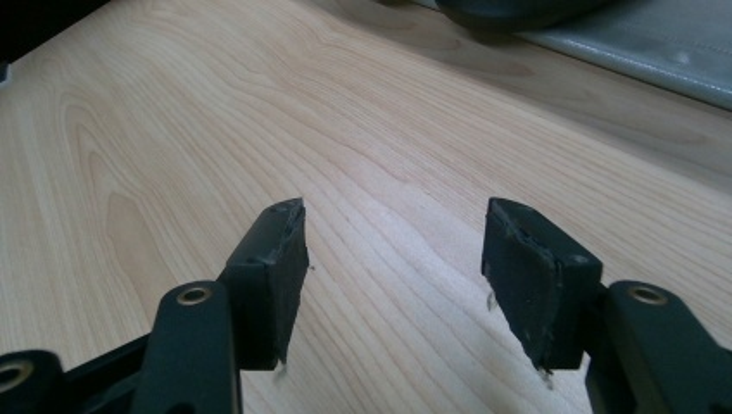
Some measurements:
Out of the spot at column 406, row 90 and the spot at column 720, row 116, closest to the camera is the spot at column 720, row 116.
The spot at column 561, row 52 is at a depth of 8 inches.
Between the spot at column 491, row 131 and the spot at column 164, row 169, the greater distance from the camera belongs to the spot at column 164, row 169.
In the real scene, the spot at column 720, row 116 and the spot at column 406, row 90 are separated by 6 inches, point to point.
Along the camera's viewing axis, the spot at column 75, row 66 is 14 inches out.
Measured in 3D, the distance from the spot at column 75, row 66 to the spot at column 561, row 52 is 17 inches.
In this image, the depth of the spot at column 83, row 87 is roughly 13 inches.
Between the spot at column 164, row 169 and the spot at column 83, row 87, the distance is 7 inches.
